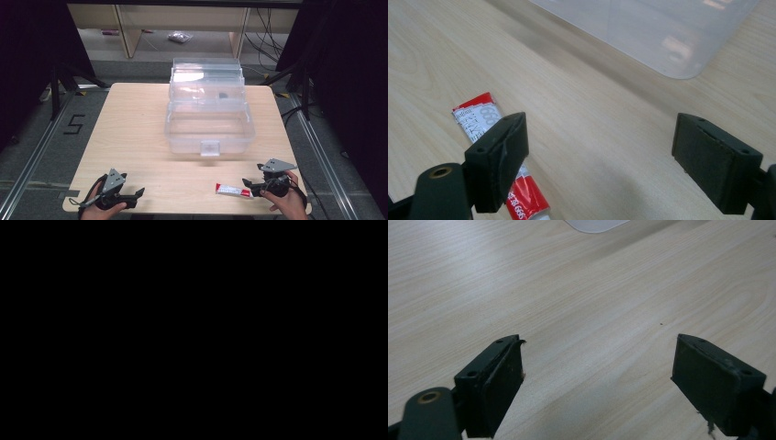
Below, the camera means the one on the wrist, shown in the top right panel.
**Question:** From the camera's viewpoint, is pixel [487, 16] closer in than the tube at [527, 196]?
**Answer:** no

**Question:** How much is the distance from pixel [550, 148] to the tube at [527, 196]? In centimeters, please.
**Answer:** 3.9 centimeters

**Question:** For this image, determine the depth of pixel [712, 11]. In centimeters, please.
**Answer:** 23.9 centimeters

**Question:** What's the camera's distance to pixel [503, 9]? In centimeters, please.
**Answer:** 24.3 centimeters

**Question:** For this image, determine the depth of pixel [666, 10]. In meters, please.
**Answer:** 0.240 meters

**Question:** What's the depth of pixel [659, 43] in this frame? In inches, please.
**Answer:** 8.2 inches

